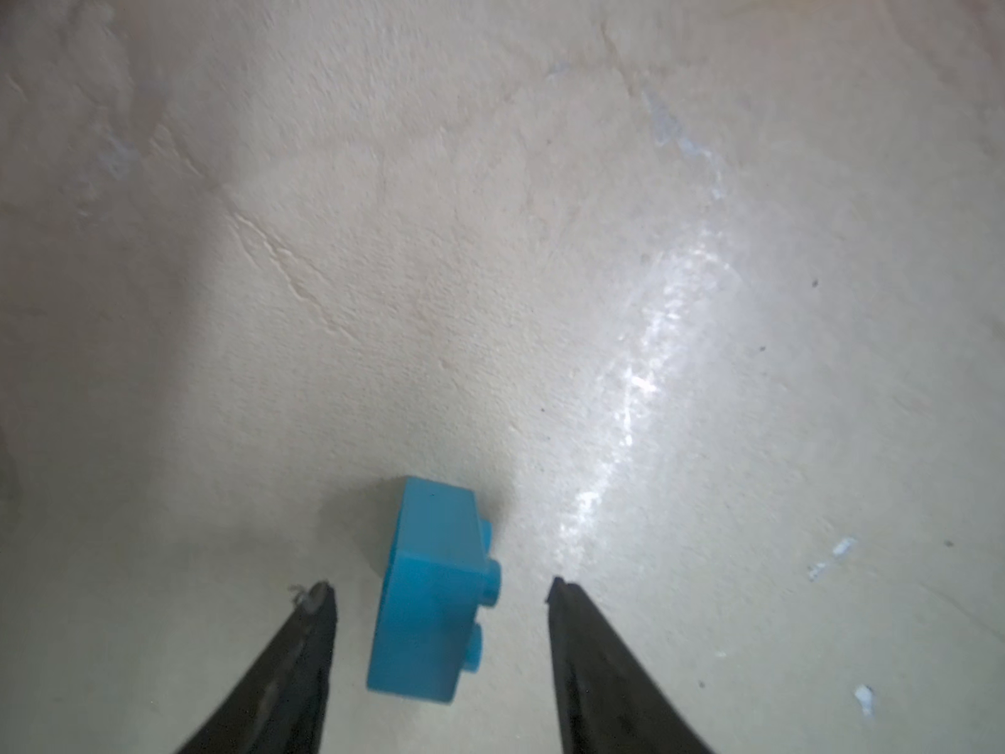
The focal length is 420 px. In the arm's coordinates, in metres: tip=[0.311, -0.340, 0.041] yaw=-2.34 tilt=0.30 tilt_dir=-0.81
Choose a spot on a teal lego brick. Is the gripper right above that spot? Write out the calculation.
Teal lego brick: at (428, 601)
Where the gripper would land: (450, 604)
Offset right in the picture ~ -0.005 m
Offset up in the picture ~ 0.011 m
Picture right, in the arm's axes = (cos(yaw), sin(yaw)) = (cos(-2.34), sin(-2.34)) = (-0.696, -0.718)
Picture up, in the arm's axes = (-sin(yaw), cos(yaw)) = (0.718, -0.696)
Move = offset right * picture right + offset up * picture up = -0.005 * (-0.696, -0.718) + 0.011 * (0.718, -0.696) = (0.011, -0.004) m
New position = tip + move = (0.311, -0.340) + (0.011, -0.004) = (0.322, -0.344) m
Distance to move = sqrt(0.011**2 + (-0.004)**2) = 0.012 m
Lined up (within 0.02 m)? 0.012 < 0.02, so yes
